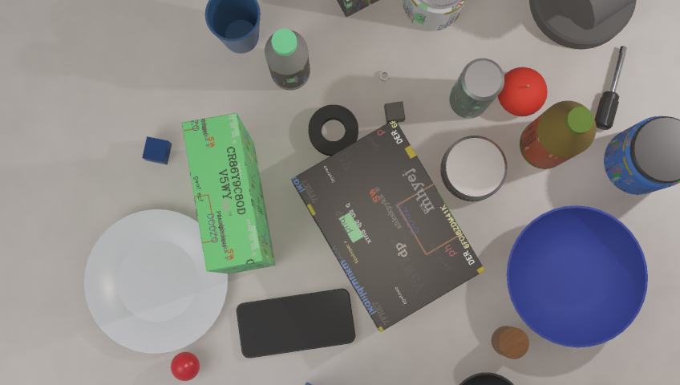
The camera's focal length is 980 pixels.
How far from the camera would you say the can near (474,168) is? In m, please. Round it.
~1.3 m.

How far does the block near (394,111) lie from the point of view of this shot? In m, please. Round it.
~1.3 m.

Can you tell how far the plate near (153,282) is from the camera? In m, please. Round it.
~1.3 m.

